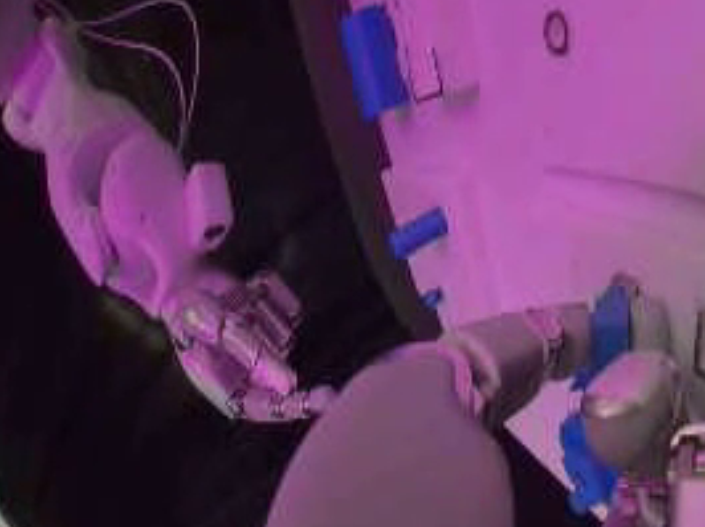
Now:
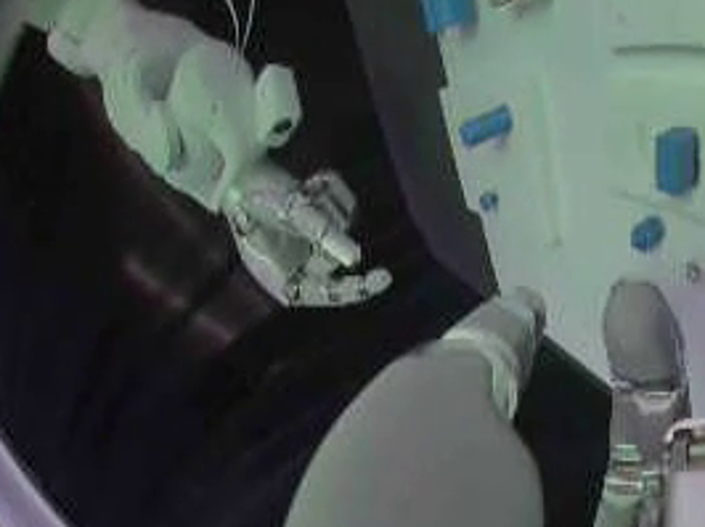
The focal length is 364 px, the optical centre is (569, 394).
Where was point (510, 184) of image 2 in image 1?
[454, 287]
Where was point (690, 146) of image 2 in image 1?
[630, 297]
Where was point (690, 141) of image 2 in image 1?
[630, 291]
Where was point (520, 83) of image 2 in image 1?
[453, 186]
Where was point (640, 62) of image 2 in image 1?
[571, 189]
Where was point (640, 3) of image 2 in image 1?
[568, 116]
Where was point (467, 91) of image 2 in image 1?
[403, 187]
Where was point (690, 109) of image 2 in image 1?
[630, 254]
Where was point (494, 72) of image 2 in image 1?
[427, 169]
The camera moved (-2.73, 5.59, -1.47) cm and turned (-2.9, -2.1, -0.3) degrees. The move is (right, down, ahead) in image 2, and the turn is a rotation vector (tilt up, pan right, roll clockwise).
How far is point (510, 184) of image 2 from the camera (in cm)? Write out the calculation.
Match in image 1: (454, 287)
Lens distortion: too large to triangulate
Depth: about 26.2 cm
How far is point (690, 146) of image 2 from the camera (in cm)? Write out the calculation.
Match in image 1: (630, 297)
Lens distortion: too large to triangulate
Depth: about 14.2 cm
